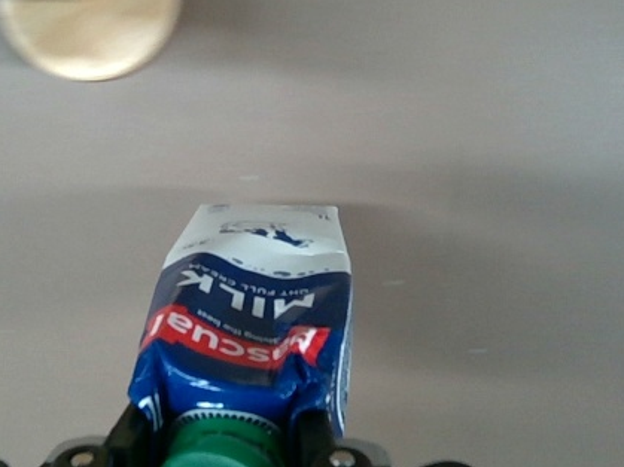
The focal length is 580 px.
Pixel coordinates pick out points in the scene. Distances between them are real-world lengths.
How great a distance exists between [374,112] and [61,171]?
0.23 metres

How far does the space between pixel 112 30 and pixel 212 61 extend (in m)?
0.07

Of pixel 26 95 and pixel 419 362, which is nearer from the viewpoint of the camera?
pixel 26 95

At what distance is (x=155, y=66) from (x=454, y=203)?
0.24 meters

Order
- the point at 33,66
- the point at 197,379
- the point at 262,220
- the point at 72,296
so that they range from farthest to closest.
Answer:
1. the point at 72,296
2. the point at 33,66
3. the point at 262,220
4. the point at 197,379

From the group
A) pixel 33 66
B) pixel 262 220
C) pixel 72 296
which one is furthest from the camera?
pixel 72 296

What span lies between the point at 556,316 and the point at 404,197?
0.15 metres

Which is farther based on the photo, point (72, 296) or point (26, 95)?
point (72, 296)

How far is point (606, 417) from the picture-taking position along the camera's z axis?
18.27 inches

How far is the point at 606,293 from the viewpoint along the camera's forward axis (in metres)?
0.44

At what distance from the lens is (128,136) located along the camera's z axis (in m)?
0.41

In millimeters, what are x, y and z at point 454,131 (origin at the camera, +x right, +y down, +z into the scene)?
(100, -72, 416)

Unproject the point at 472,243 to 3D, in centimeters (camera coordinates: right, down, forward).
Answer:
(11.7, 0.7, 43.3)

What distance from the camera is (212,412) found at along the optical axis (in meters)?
0.14

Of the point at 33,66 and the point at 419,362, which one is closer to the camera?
the point at 33,66

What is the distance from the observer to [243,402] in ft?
0.45

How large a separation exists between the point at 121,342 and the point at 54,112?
0.596 ft

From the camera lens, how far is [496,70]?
0.41m

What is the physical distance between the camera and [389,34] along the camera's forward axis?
1.316 feet

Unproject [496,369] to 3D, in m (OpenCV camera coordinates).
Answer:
(0.140, 0.103, 0.454)

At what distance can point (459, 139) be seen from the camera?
0.42 metres

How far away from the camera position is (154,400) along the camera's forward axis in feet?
0.46

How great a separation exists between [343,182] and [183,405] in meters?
0.30
